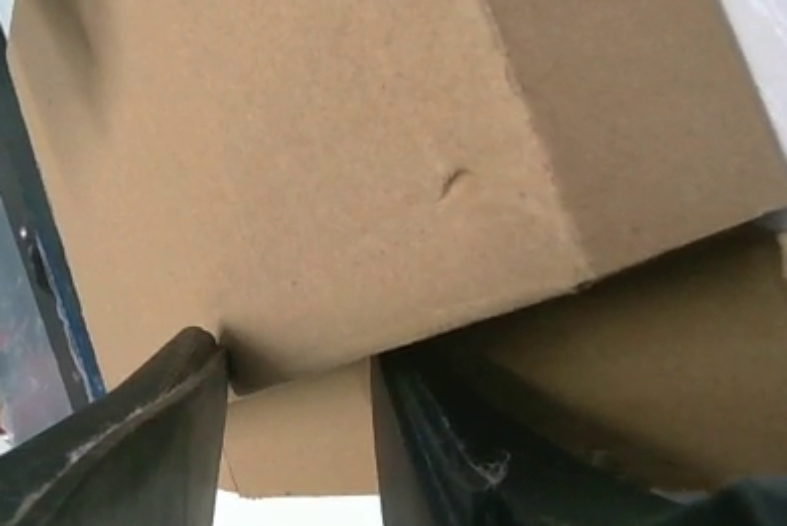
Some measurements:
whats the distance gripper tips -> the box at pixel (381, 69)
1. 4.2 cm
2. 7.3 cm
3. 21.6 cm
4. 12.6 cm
2
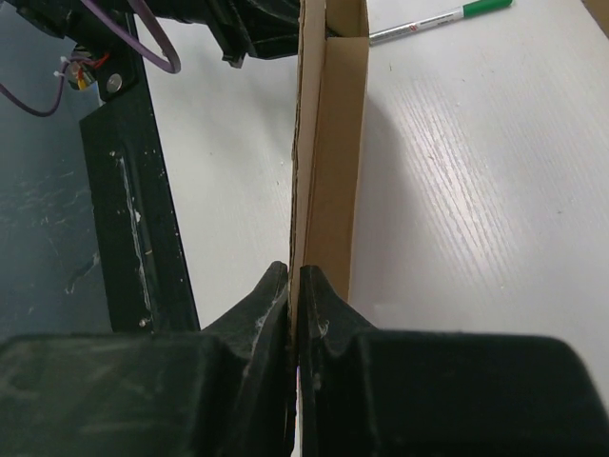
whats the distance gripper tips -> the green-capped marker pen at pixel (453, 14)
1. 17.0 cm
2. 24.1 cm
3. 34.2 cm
3
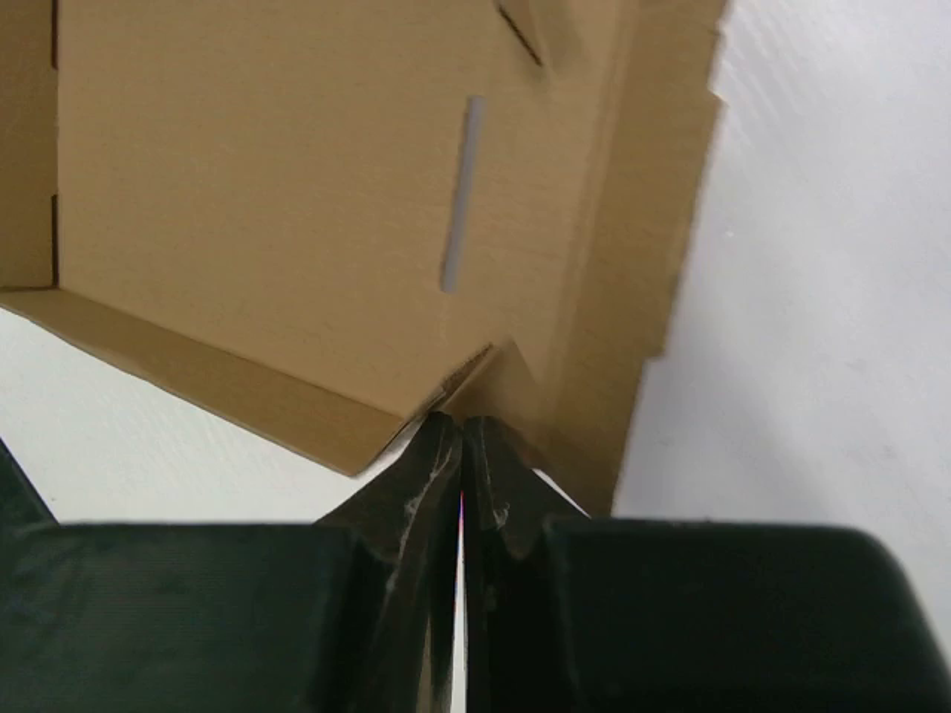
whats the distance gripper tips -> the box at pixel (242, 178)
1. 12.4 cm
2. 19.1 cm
1
